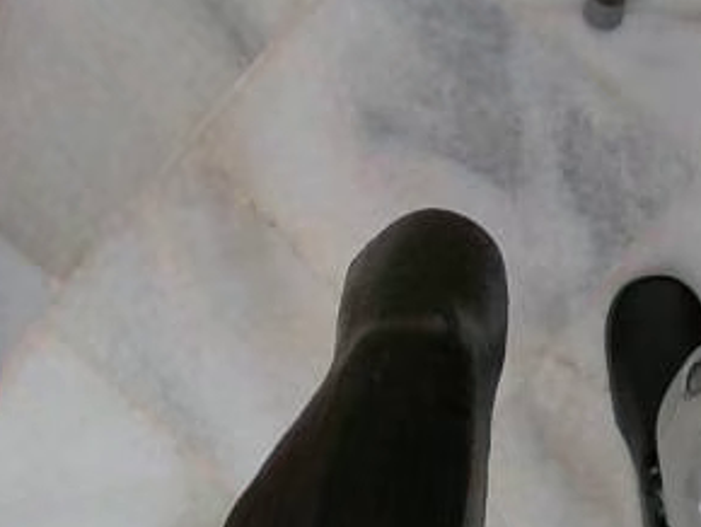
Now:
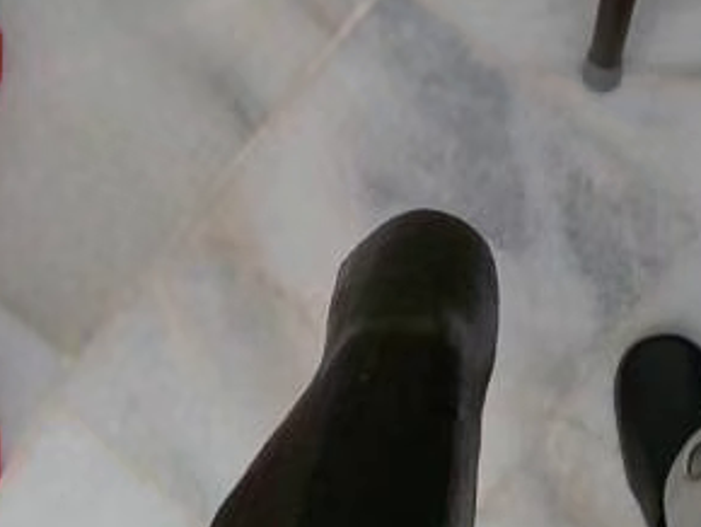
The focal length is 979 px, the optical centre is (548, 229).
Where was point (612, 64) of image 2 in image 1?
[615, 2]
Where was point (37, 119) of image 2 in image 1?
[29, 39]
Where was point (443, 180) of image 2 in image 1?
[441, 115]
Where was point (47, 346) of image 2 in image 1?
[35, 269]
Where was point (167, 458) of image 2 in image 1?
[155, 384]
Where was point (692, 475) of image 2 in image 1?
[691, 391]
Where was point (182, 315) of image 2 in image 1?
[173, 242]
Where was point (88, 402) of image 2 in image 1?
[76, 326]
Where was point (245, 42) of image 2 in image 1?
out of view
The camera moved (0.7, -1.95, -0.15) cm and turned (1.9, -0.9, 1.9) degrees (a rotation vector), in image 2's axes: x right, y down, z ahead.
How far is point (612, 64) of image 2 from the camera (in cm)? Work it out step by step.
Same point in image 1: (615, 2)
Lens distortion: small
Corrected for the turn = (615, 2) rotated by (-1.9, 0.9, -1.9) degrees = (623, 33)
Shift in y = 33 - 64 = -31 px
Pixels from centre = 33 - 229 = -196 px
Depth = (focal length * move down - pixels from centre * move ahead) / shift = (979 * (-1.95) - (-196) * (-0.15)) / (-31) = (-1909.05 - 29.4) / (-31) = -1938.45 / (-31) = 62.5 cm
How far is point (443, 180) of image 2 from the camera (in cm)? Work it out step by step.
Same point in image 1: (441, 115)
Lens distortion: small
Corrected for the turn = (441, 115) rotated by (-1.9, 0.9, -1.9) degrees = (454, 151)
Shift in y = 151 - 180 = -29 px
Pixels from centre = 151 - 229 = -78 px
Depth = (focal length * move down - pixels from centre * move ahead) / shift = (979 * (-1.95) - (-78) * (-0.15)) / (-29) = (-1909.05 - 11.7) / (-29) = -1920.75 / (-29) = 66.2 cm
